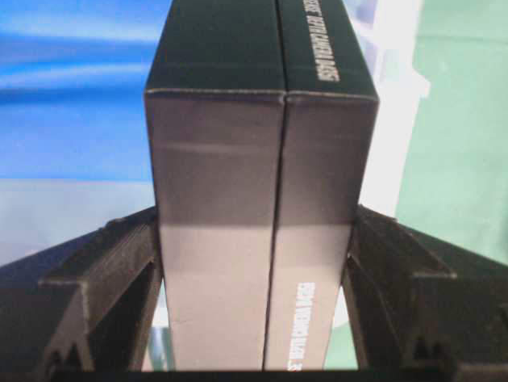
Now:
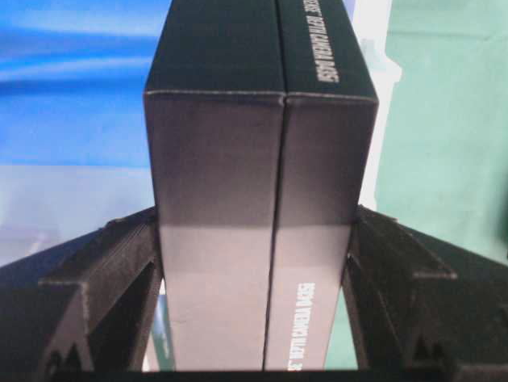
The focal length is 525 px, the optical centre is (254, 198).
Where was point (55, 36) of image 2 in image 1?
[47, 41]
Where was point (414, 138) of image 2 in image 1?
[429, 148]
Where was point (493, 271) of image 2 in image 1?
on the gripper
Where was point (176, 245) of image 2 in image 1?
moved
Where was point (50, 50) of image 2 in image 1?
[42, 55]
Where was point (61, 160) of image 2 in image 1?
[55, 172]
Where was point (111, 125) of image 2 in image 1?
[108, 135]
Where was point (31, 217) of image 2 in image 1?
[23, 232]
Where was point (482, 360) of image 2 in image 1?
on the gripper
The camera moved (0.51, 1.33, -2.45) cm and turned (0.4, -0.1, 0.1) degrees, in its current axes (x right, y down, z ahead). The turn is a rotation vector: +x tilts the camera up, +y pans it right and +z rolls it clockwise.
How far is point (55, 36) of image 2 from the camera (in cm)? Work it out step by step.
Match in image 1: (47, 41)
Lens distortion: small
With the camera's turn undone = (47, 41) rotated by (-0.4, 0.1, -0.1) degrees = (48, 45)
Disparity in y = 45 - 36 = 9 px, too small to triangulate
Estimated depth ≈ 35.4 cm
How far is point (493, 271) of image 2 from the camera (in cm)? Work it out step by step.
Match in image 1: it moves with the camera, so can't triangulate
Estimated depth ≈ 9.8 cm
